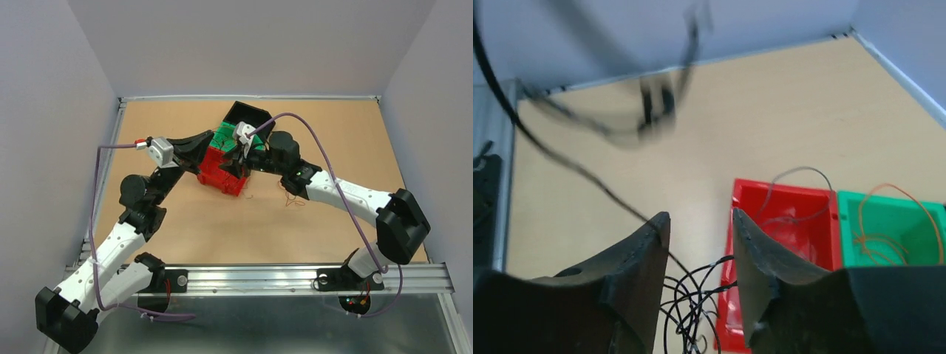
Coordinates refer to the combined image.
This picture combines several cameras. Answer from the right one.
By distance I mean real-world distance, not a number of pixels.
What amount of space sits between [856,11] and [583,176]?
678 mm

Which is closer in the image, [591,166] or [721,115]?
[591,166]

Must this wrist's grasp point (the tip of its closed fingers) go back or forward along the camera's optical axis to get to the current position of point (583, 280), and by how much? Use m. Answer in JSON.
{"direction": "back", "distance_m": 0.090}

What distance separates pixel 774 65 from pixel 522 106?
1.582 ft

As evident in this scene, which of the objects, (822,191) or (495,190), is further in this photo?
(495,190)

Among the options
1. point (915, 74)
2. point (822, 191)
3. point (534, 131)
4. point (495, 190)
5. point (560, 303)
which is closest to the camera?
point (560, 303)

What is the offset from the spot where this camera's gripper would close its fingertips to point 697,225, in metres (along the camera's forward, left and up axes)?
(0.248, 0.013, -0.044)

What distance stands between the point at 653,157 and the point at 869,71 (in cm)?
45.4

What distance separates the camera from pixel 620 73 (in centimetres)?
60.4

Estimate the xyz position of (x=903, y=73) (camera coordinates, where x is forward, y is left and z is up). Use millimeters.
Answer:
(575, -382, 211)

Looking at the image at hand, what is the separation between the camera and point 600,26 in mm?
521

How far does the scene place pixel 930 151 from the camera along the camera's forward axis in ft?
1.52

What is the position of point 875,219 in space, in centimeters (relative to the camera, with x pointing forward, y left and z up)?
(35.7, -20.2, -5.0)

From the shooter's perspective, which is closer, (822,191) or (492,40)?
(822,191)

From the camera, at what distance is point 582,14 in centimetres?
49.8

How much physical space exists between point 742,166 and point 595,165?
0.23 metres

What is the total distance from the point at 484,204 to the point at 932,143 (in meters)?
0.68

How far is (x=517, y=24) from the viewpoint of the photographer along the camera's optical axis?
48.4cm

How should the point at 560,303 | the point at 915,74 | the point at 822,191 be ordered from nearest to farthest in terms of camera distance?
the point at 560,303 → the point at 822,191 → the point at 915,74

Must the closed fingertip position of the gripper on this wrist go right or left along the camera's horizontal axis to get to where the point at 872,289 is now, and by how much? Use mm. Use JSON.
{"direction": "right", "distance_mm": 23}

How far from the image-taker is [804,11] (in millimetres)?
615

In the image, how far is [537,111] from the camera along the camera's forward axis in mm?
515

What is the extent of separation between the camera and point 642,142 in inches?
18.75

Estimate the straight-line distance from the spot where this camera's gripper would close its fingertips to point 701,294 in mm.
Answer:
230

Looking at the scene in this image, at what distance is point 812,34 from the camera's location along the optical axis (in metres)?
0.67

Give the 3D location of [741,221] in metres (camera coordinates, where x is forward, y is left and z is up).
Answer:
(0.123, -0.013, -0.018)

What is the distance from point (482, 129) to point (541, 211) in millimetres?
211
